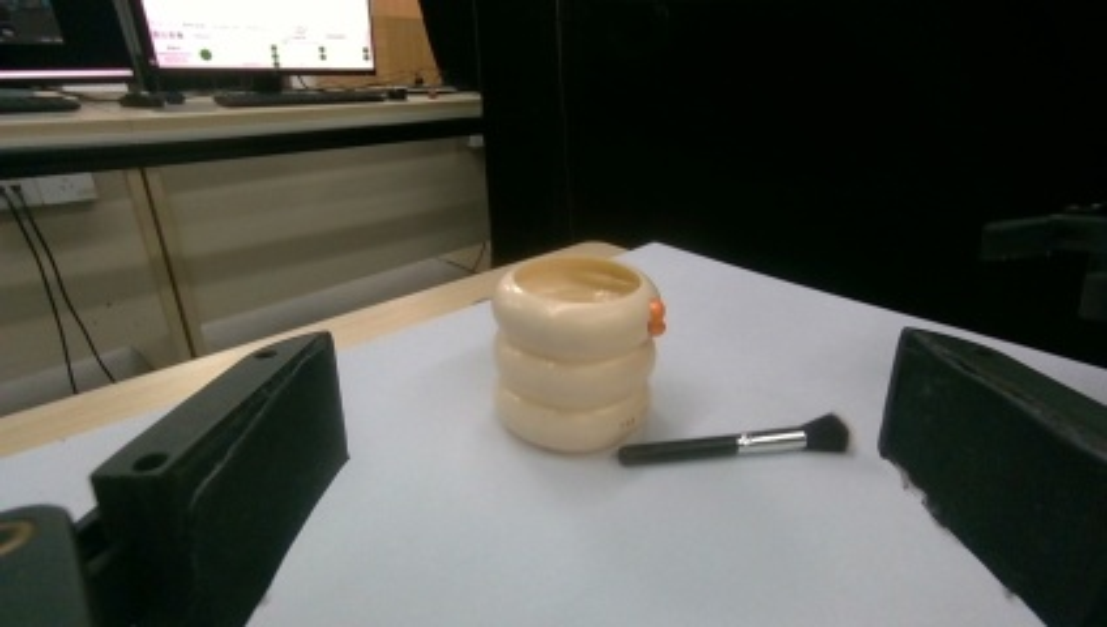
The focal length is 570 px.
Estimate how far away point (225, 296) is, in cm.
143.3
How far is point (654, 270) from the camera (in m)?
0.64
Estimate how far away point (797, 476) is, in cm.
33.3
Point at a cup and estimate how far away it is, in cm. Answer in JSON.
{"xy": [570, 353], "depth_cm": 31.5}
